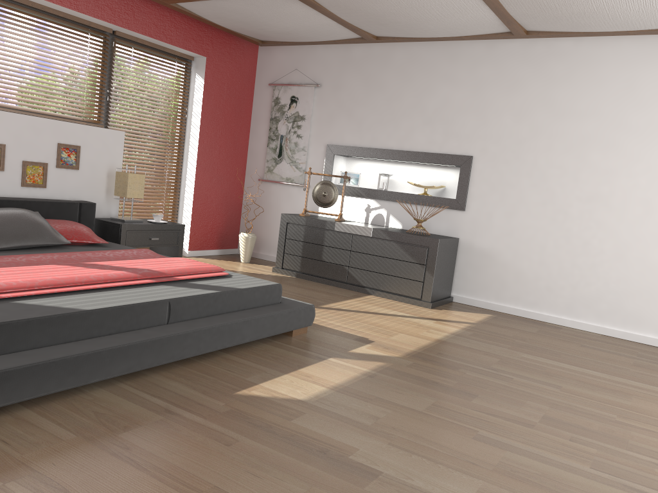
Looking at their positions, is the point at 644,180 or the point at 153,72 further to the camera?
the point at 153,72

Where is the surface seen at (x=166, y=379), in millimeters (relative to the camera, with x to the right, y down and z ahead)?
(-737, 600, 2578)

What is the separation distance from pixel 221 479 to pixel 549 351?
2.83 meters

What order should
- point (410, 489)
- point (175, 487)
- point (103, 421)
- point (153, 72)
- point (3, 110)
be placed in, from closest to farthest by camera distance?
point (175, 487) < point (410, 489) < point (103, 421) < point (3, 110) < point (153, 72)

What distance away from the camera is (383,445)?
2.18 metres

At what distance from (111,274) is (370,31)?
343 cm

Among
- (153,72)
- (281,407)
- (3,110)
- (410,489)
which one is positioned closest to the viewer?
(410,489)

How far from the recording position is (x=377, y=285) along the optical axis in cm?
519

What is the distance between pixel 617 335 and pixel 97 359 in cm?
404

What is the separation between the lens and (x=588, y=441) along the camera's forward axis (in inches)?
96.6

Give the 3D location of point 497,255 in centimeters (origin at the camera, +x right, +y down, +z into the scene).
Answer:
(153, 8, 516)

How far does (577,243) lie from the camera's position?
480 centimetres

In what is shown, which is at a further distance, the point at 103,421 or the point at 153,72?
the point at 153,72

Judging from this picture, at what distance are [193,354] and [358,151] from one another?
358 cm

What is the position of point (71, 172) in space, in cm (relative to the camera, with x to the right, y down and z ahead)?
(-214, -61, 474)

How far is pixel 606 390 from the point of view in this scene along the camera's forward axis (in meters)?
3.20

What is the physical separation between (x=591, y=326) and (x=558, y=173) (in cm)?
131

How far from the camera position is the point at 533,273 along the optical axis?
5.00m

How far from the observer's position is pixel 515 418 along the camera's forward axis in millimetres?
2611

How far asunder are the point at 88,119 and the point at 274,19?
74.1 inches

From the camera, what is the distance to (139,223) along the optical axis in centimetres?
491

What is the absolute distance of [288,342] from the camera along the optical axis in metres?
3.39

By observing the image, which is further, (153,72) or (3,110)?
(153,72)
